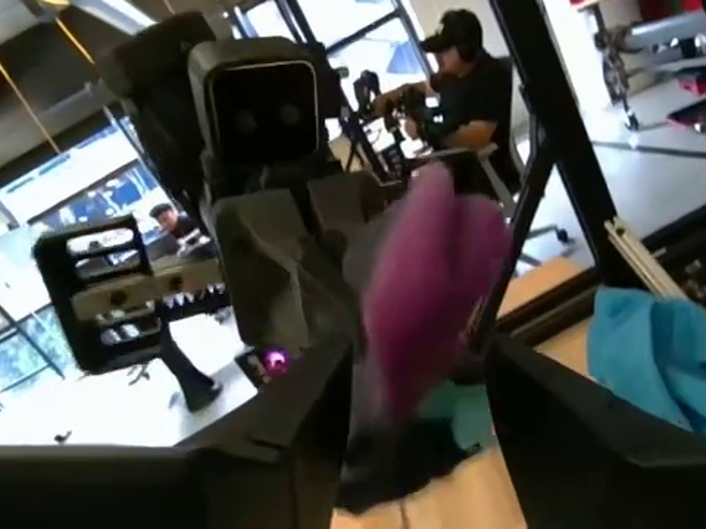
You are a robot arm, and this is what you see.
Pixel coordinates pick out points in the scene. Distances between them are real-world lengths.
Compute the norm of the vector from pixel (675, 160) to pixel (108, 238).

3.011 m or so.

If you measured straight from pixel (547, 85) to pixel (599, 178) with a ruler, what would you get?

Straight line: 0.123 m.

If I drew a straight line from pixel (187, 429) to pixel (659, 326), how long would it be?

Somewhere around 2.832 m.

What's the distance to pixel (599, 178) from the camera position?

About 0.528 m from the camera.

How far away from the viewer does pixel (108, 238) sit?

Looks like 0.186 m.

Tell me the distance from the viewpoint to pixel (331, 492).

0.081 m.

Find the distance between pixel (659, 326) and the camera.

It's about 0.394 m away.

